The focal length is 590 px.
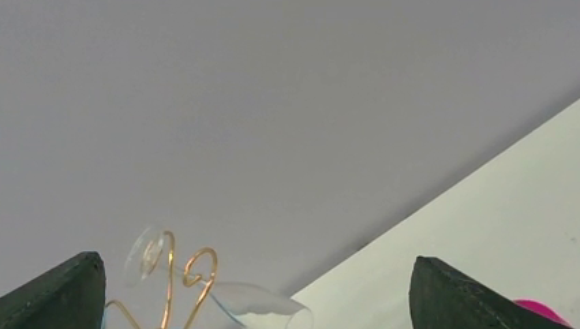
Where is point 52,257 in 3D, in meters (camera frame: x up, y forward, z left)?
(-0.136, 0.848, 0.348)

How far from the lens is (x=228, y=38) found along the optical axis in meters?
0.650

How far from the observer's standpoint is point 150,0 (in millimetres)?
613

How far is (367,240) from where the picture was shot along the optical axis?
88.9cm

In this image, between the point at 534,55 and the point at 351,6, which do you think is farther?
the point at 534,55

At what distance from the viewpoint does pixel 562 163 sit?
0.702m

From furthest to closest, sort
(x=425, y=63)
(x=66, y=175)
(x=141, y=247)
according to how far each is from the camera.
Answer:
(x=66, y=175), (x=425, y=63), (x=141, y=247)

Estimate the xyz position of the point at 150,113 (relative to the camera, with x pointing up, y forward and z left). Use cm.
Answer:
(5.9, 70.4, 16.6)

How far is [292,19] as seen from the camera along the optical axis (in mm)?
643

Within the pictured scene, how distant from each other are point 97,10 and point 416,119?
395mm

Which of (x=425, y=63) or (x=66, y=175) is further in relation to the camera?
(x=66, y=175)

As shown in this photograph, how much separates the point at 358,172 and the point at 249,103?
186mm

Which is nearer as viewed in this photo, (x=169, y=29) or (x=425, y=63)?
(x=169, y=29)

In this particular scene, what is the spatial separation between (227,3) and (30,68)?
23.1 cm

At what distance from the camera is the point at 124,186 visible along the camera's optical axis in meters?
0.773

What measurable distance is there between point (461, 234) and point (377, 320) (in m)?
0.159

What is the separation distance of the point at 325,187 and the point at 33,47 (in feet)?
1.322

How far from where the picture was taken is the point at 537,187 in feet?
2.334

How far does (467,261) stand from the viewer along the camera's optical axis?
0.729 m

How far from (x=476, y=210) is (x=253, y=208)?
0.969 ft

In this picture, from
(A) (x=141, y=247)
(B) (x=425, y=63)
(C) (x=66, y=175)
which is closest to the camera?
(A) (x=141, y=247)

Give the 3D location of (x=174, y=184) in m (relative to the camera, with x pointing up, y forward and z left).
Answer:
(-0.028, 0.779, 0.154)

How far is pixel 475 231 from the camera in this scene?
0.745 m
